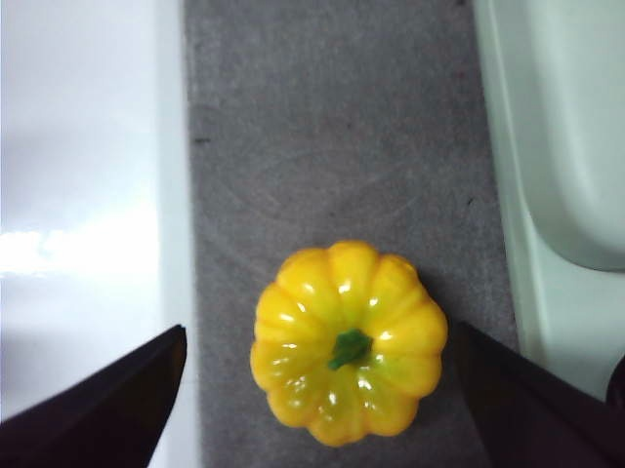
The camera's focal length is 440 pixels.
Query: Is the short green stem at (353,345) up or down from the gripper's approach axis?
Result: The gripper should go down.
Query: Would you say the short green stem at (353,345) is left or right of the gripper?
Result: It's right for the short green stem at (353,345).
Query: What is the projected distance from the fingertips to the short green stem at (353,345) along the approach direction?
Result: Estimated 3.1 centimeters.
